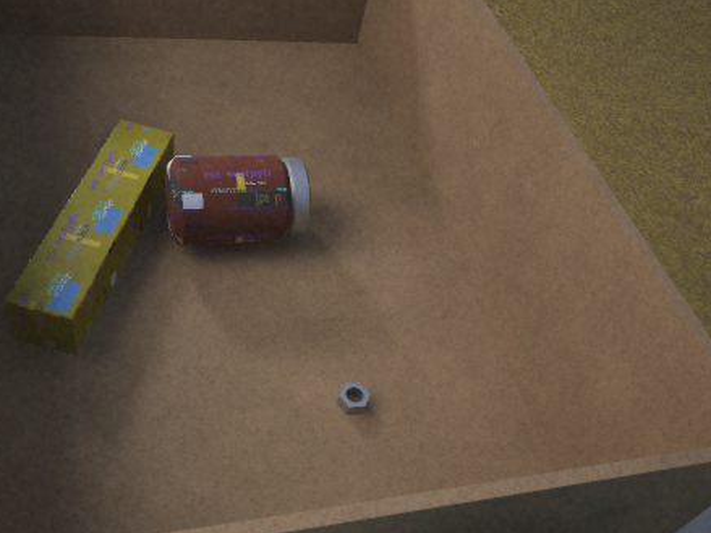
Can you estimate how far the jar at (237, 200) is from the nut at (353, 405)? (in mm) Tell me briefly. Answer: The nut at (353, 405) and the jar at (237, 200) are 172 millimeters apart.
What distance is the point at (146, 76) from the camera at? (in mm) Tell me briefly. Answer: The point at (146, 76) is at a depth of 720 millimeters.
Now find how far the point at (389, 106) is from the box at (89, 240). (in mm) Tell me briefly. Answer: The real-world distance between the box at (89, 240) and the point at (389, 106) is approximately 355 millimeters.
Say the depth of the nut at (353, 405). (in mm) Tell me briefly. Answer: The depth of the nut at (353, 405) is 504 millimeters.
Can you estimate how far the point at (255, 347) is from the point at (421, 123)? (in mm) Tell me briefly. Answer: The distance separating the point at (421, 123) and the point at (255, 347) is roughly 276 millimeters.
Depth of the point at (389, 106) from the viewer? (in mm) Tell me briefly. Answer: The camera is separated from the point at (389, 106) by 760 millimeters.
